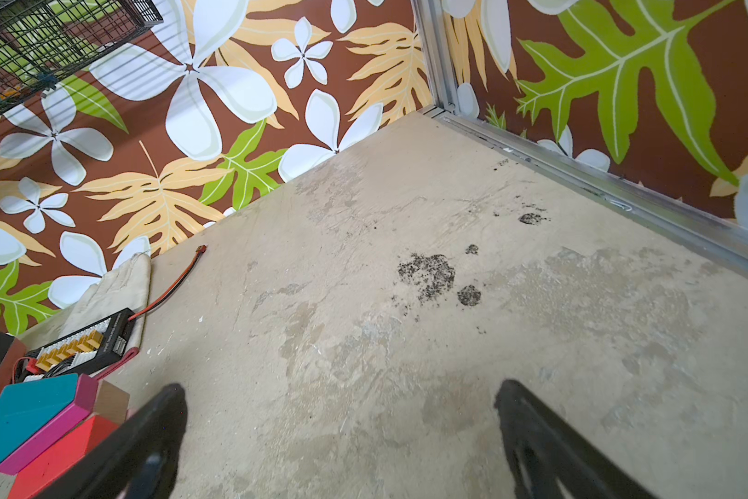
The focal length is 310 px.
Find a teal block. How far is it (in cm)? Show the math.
Position in the image: (31, 404)
Endpoints: (6, 387), (40, 427)
Apparent span = sqrt((40 - 6)**2 + (427 - 387)**2) = 52 px
True span ~ 3.8 cm
Distance = focal length * true span / apparent span = 310 * 3.8 / 52 = 22.7 cm
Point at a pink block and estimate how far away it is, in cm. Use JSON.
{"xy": [74, 414], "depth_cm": 22.3}
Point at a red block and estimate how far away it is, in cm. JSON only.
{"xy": [71, 448], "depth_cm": 21.3}
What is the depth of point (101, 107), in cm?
47.8
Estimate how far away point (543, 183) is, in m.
0.309
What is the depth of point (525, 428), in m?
0.076
